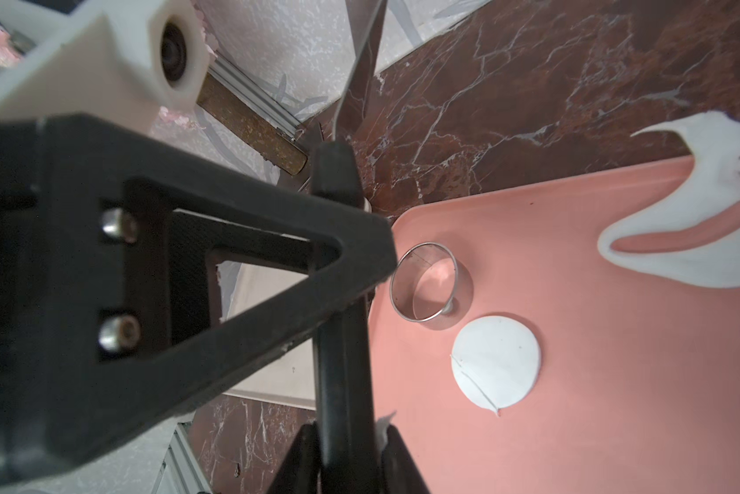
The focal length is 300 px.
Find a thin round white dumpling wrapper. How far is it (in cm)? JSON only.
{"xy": [494, 360], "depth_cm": 22.9}
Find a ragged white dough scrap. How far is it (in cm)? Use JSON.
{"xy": [685, 206], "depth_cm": 17.8}
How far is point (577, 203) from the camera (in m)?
0.230
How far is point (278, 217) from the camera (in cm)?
7.4
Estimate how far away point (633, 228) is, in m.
0.190
